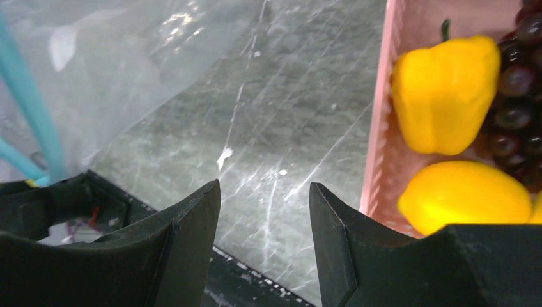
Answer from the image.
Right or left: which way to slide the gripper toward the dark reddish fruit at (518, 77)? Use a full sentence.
Compared with the jaws, the dark reddish fruit at (518, 77) is off to the right.
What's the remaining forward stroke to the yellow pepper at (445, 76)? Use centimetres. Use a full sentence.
The approach depth from the fingertips to the yellow pepper at (445, 76) is about 8.5 centimetres.
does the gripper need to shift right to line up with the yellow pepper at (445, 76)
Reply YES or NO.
YES
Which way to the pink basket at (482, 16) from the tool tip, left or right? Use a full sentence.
To line up with the pink basket at (482, 16), the gripper must shift right.
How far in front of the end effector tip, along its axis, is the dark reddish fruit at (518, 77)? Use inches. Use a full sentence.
The forward distance from the fingertips along the gripper's pointing direction to the dark reddish fruit at (518, 77) is 2.7 inches.
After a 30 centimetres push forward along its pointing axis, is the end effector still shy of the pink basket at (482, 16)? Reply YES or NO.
NO
